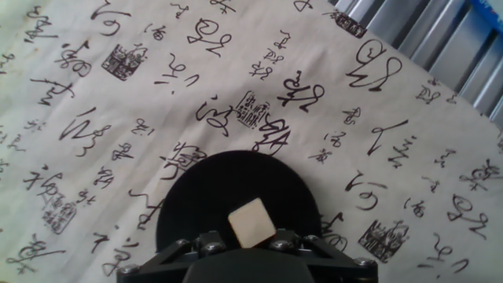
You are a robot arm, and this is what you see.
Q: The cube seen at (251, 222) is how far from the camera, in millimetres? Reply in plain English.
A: The range from the camera to the cube seen at (251, 222) is 290 mm.
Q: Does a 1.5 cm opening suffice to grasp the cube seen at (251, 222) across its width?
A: No
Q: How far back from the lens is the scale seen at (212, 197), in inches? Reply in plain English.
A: The range from the camera to the scale seen at (212, 197) is 12.6 in.
